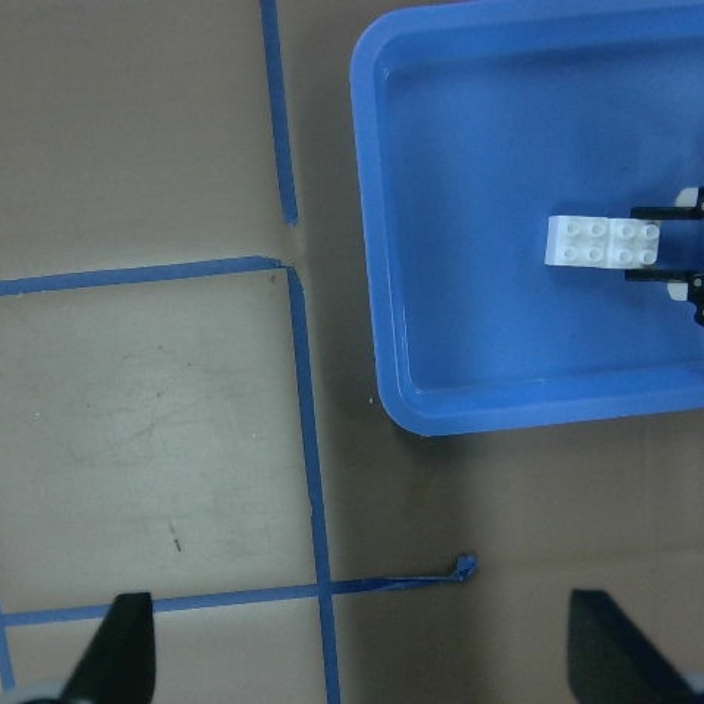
[request] Left or right of the claw is the white block at x=603, y=242?
[reply] My answer: right.
[request] Is the tray at x=505, y=116 positioned to the left or right of the gripper in this frame?
[reply] Right!
[request] Is the white block at x=603, y=242 still farther away than 50 cm along the line the tool tip is pointing?
[reply] No.
[request] How much more must the gripper move forward for its fingers to be level with the tray at x=505, y=116?
[reply] 31 cm ahead.
